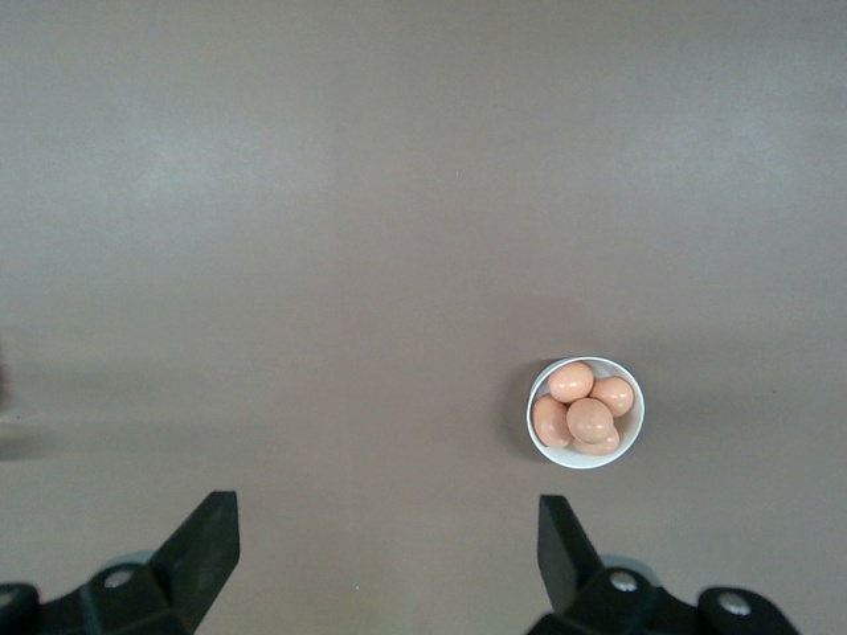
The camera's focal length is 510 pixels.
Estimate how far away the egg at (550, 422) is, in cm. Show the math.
Physical size ≈ 5.4 cm
Edges: (546, 394), (555, 448)
Apparent size = sqrt((555 - 546)^2 + (448 - 394)^2) = 55 px
Depth = focal length * physical size / apparent size = 510 * 5.4 / 55 = 50.1 cm
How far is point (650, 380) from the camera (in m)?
0.555
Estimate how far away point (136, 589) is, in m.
0.103
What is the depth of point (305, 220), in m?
0.527
